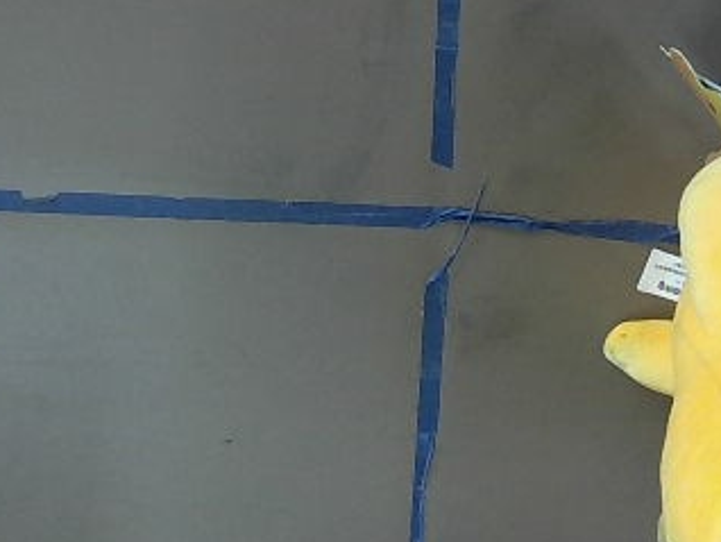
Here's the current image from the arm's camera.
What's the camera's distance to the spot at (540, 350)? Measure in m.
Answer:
0.485 meters
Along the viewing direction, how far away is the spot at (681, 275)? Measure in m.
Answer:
0.474 meters
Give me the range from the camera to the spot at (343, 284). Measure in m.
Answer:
0.481 meters
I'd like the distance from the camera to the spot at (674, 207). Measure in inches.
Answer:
18.6 inches
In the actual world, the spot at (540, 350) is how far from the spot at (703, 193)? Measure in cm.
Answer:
14.2 centimeters
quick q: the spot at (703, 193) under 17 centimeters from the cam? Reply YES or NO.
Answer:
NO
